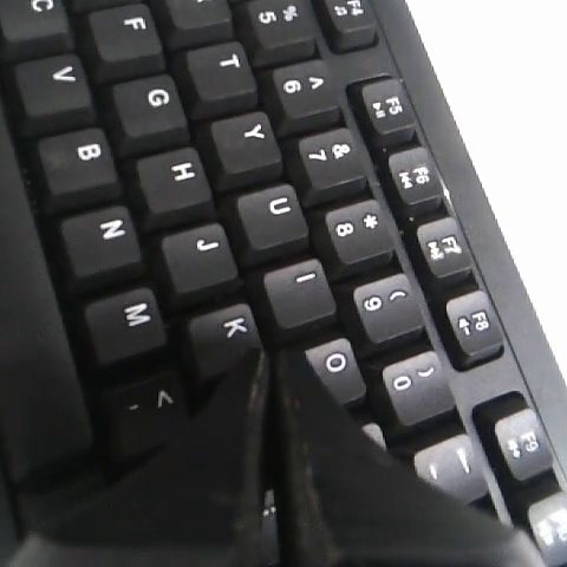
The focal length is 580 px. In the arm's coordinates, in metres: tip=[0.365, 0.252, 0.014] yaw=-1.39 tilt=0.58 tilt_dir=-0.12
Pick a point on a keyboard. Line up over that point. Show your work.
Keyboard: pixel (182, 186)
Spot straight below the gripper: (267, 420)
Gap right in the image ≈ -0.020 m
Gap up in the image ≈ 0.051 m
Image right, in the arm's axes = (cos(yaw), sin(yaw)) = (cos(-1.39), sin(-1.39)) = (0.180, -0.984)
Image up, in the arm's axes = (-sin(yaw), cos(yaw)) = (0.984, 0.180)
Move = gap right × image right + gap up × image up = -0.020 × (0.180, -0.984) + 0.051 × (0.984, 0.180) = (0.047, 0.029) m
New position = tip + move = (0.365, 0.252) + (0.047, 0.029) = (0.412, 0.281) m
Length of the move = √(0.047² + 0.029²) = 0.055 m
Lined up already (within 0.02 m)? 0.055 ≥ 0.02, so no
